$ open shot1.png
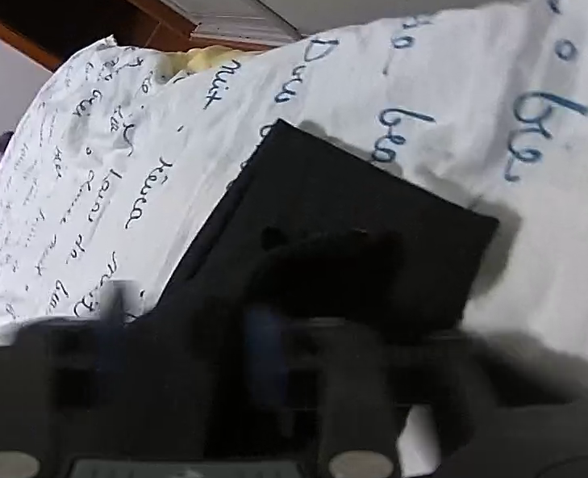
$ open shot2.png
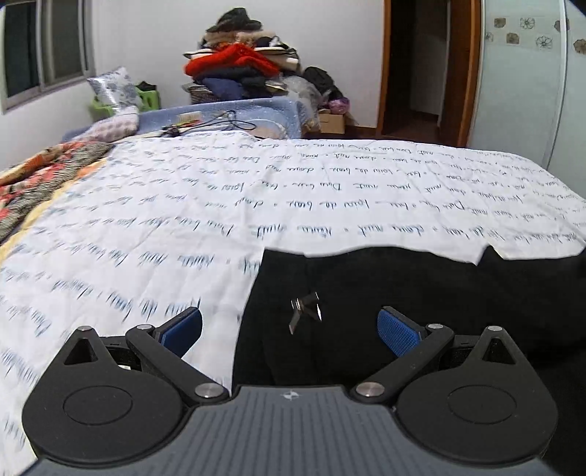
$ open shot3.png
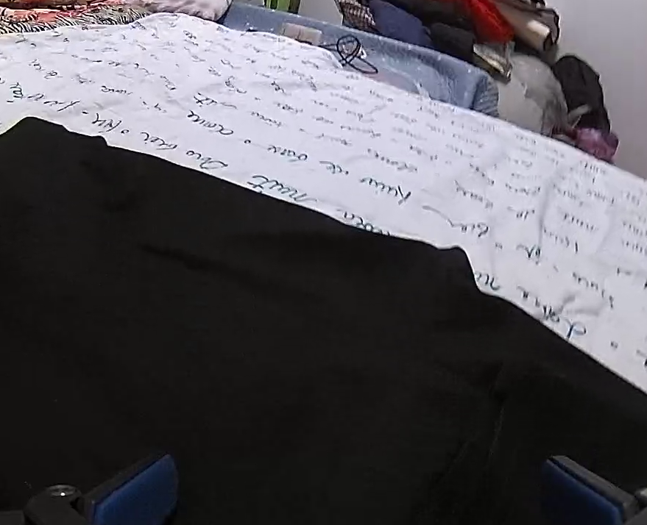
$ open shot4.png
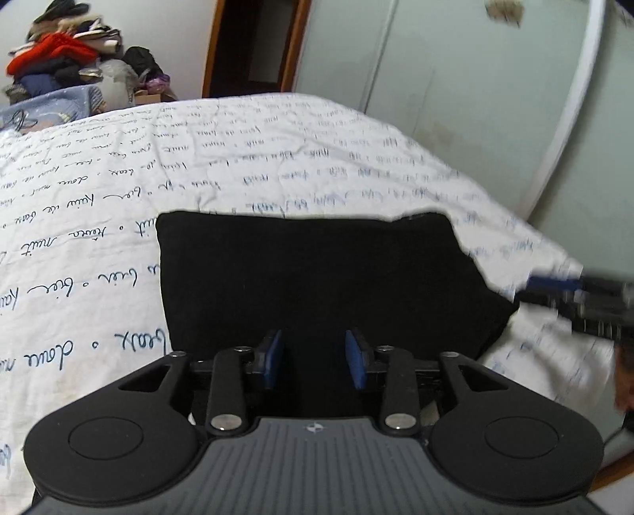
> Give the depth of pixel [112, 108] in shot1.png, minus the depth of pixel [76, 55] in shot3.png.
-0.284 m
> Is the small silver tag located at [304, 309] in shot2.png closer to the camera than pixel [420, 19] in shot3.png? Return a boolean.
True
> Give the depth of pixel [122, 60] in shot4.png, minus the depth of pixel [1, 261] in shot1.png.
1.102 m
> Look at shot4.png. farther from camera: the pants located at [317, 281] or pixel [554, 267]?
Pixel [554, 267]
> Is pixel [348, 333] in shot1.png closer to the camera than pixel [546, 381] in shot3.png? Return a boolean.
True
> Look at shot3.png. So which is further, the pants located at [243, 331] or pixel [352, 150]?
Pixel [352, 150]
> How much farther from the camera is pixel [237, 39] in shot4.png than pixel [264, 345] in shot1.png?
2.616 m
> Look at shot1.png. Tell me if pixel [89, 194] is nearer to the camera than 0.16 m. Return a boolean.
False
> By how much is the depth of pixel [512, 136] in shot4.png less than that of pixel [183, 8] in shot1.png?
1.014 m
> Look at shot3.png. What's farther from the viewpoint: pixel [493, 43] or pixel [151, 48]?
Pixel [493, 43]
